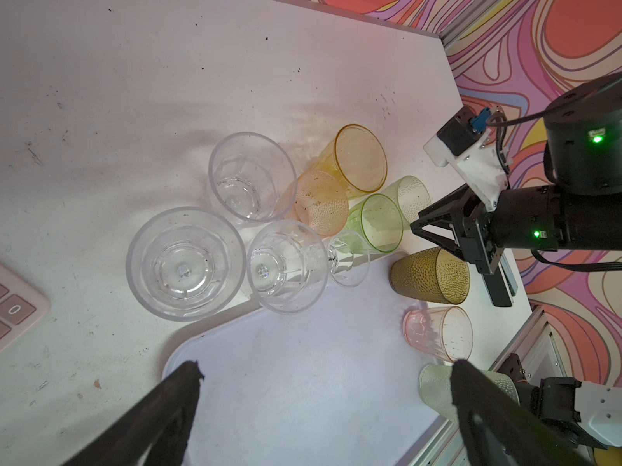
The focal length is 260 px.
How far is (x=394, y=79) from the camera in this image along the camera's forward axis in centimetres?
52.5

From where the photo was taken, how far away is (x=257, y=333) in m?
0.308

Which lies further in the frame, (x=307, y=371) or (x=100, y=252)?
(x=307, y=371)

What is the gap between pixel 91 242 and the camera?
255 millimetres

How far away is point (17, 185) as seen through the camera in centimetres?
23.8

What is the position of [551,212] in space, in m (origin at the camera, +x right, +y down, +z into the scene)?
(0.210, -0.017, 0.214)

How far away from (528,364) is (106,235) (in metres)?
0.818

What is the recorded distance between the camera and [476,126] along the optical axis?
23.6cm

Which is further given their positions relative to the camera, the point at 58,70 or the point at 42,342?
the point at 58,70

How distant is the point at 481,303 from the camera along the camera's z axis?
53.2 cm

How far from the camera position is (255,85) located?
366 millimetres

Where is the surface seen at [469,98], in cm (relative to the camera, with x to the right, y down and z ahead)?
(43.9, -34.7, 68.9)

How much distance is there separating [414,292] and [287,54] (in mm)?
389

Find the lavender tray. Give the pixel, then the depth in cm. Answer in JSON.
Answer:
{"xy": [293, 383], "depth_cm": 31.7}

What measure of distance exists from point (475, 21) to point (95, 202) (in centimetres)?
87.5

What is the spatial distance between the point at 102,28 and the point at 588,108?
447 mm

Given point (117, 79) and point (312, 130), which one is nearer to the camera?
point (117, 79)

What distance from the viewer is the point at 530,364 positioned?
22.88 inches
